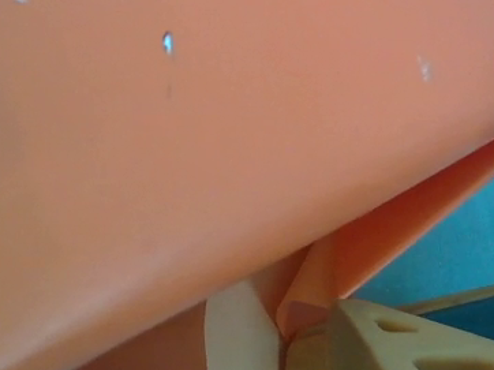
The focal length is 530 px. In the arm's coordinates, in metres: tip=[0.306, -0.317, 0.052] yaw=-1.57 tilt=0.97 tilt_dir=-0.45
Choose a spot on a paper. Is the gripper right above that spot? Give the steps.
Paper: at (145, 41)
Going straight down, the gripper lands at: (118, 331)
Error right in the picture ≈ -0.030 m (as if seen from straight overhead; perspective puts the point's pixel right of the landing spot)
Error up in the picture ≈ 0.030 m
Picture right, in the arm's axes = (cos(yaw), sin(yaw)) = (cos(-1.57), sin(-1.57)) = (0.001, -1.000)
Picture up, in the arm's axes = (-sin(yaw), cos(yaw)) = (1.000, 0.001)
Move = error right × picture right + error up × picture up = -0.030 × (0.001, -1.000) + 0.030 × (1.000, 0.001) = (0.030, 0.030) m
New position = tip + move = (0.306, -0.317) + (0.030, 0.030) = (0.336, -0.287) m
Distance to move = √(0.030² + 0.030²) = 0.042 m
Lined up (within 0.02 m)? 0.042 ≥ 0.02, so no
